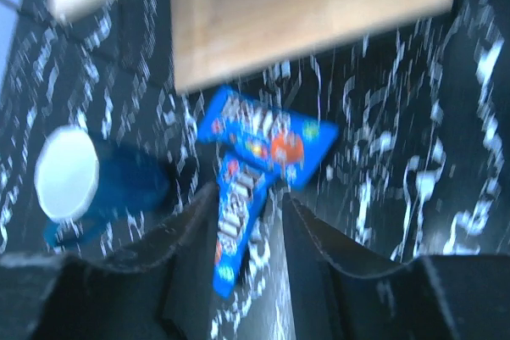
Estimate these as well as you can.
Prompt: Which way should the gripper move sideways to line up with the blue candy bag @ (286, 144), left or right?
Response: Right.

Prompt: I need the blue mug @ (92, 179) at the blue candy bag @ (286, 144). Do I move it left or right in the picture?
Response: Right.

